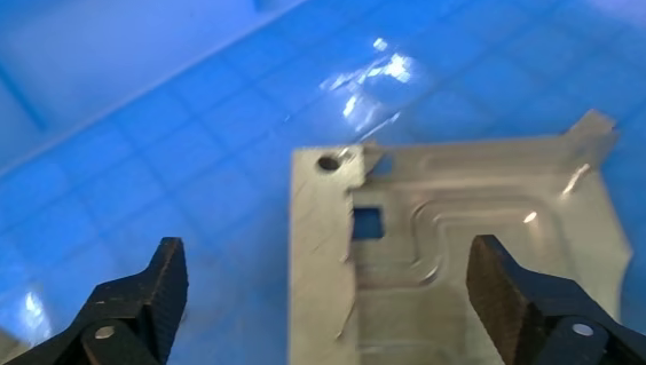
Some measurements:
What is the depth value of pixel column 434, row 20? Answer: 0.367 m from the camera.
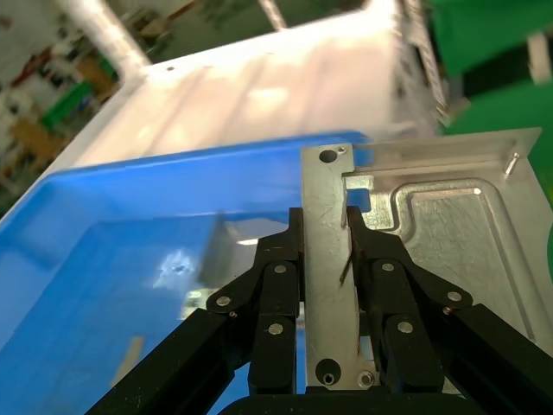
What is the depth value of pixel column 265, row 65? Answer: 0.678 m from the camera.
